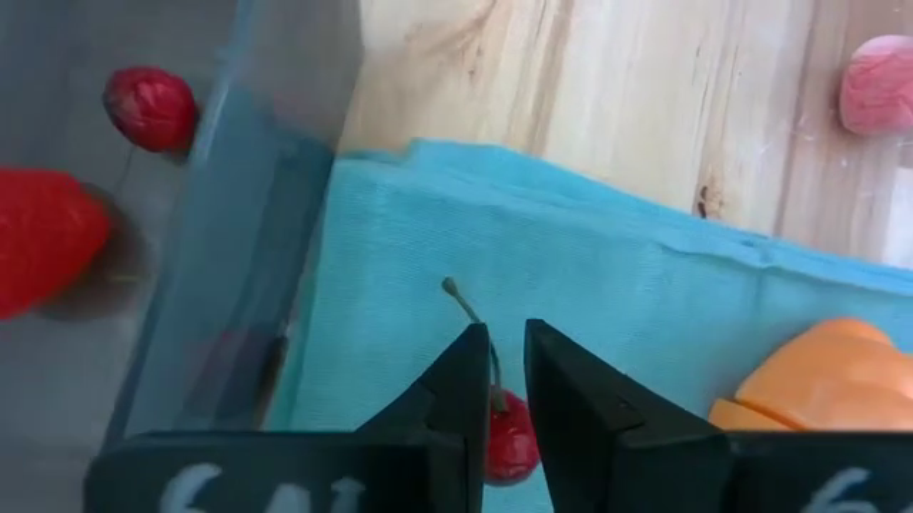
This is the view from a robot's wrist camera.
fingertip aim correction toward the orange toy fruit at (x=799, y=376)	Right by 70 mm, down by 8 mm
